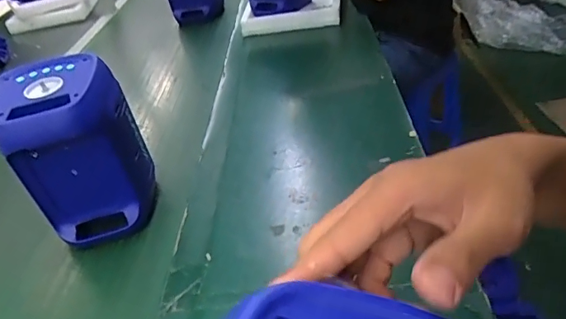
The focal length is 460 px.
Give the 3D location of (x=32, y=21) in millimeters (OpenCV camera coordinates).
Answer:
(-1077, -592, 2041)

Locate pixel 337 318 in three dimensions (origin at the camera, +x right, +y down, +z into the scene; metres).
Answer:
(0.024, 0.071, 0.202)

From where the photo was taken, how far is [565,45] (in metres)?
2.414

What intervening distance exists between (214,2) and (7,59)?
757 millimetres

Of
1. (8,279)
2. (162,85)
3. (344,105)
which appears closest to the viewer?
(8,279)

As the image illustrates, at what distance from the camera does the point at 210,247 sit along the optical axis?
26.79 inches

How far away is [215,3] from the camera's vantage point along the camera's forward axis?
5.283 feet

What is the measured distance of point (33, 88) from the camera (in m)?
0.676

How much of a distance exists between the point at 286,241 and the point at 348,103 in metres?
0.393

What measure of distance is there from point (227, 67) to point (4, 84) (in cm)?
60.4

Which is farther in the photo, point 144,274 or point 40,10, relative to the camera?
point 40,10

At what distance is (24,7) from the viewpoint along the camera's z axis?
2.020m

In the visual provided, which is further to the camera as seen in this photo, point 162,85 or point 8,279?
point 162,85

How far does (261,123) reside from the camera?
1017mm

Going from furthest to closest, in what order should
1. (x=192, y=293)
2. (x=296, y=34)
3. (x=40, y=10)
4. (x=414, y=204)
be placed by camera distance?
1. (x=40, y=10)
2. (x=296, y=34)
3. (x=192, y=293)
4. (x=414, y=204)

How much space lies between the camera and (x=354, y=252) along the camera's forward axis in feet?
0.784

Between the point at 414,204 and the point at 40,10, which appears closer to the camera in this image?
the point at 414,204

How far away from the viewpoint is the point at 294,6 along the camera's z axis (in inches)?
58.53

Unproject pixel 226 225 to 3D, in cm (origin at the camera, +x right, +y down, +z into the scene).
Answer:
(-8.7, 10.2, 71.7)

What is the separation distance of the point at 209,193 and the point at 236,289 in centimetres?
22.4

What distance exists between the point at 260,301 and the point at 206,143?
0.740 m

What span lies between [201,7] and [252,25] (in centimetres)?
22.5

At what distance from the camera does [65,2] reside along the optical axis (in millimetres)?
2126
